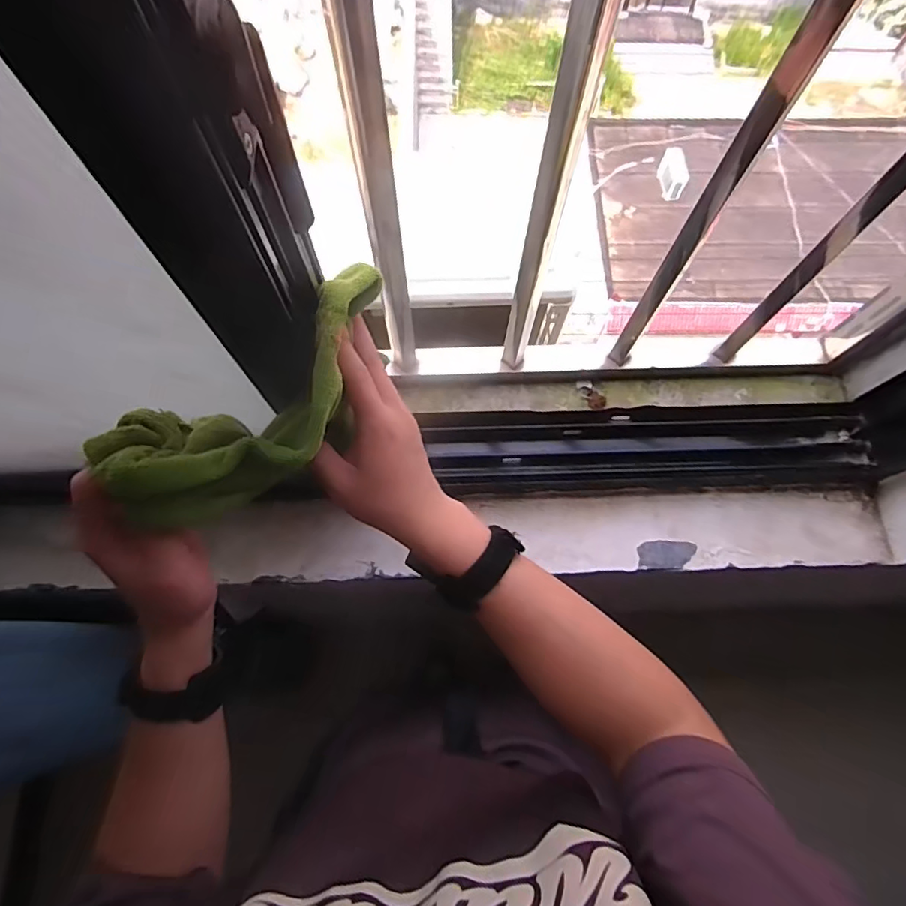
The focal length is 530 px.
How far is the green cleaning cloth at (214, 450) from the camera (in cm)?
31.2
